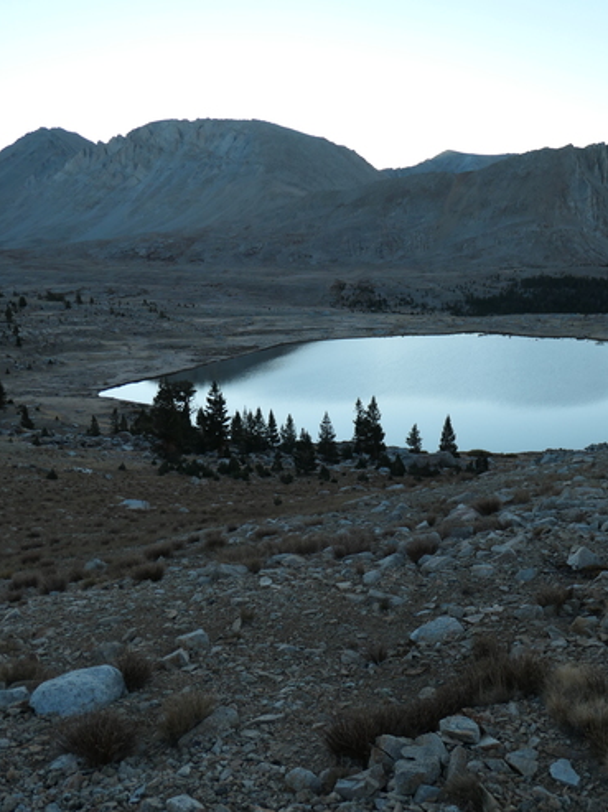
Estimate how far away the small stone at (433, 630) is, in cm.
570.0
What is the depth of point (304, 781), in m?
3.856
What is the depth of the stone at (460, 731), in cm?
437.6
